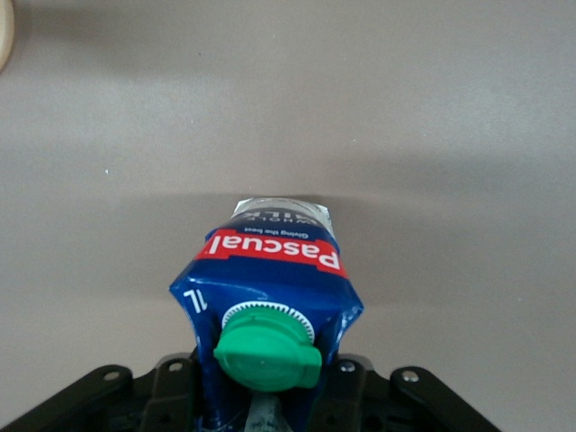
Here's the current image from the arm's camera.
Looking through the camera, point (x=337, y=156) is about 28.9 cm away.
Of point (x=461, y=94) and the milk seen at (x=270, y=261), the one in front from the camera's view is the milk seen at (x=270, y=261).
Of point (x=484, y=325) and point (x=24, y=128), the shallower in depth is point (x=24, y=128).
Along the camera's viewing axis, point (x=30, y=229) is 30.2 cm out.
Seen from the camera, of point (x=348, y=376) and point (x=243, y=130) the further one is point (x=243, y=130).
As the crow flies, point (x=243, y=130) to the milk seen at (x=270, y=261) is 18.8 cm.
